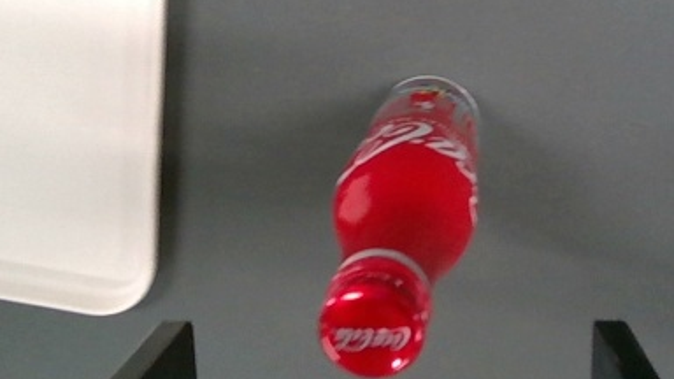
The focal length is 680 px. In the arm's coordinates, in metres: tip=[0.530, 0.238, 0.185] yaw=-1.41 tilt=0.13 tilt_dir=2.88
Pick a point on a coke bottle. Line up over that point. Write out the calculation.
Coke bottle: at (408, 197)
Going straight down, the gripper lands at: (395, 293)
Offset right in the picture ≈ -0.001 m
Offset up in the picture ≈ 0.008 m
Picture right, in the arm's axes = (cos(yaw), sin(yaw)) = (cos(-1.41), sin(-1.41)) = (0.160, -0.987)
Picture up, in the arm's axes = (-sin(yaw), cos(yaw)) = (0.987, 0.160)
Move = offset right × picture right + offset up × picture up = -0.001 × (0.160, -0.987) + 0.008 × (0.987, 0.160) = (0.008, 0.002) m
Target = tip + move = (0.530, 0.238) + (0.008, 0.002) = (0.538, 0.240) m
Length of the move = √(0.008² + 0.002²) = 0.008 m
Lined up to begin with (within 0.02 m)? 0.008 < 0.02, so yes
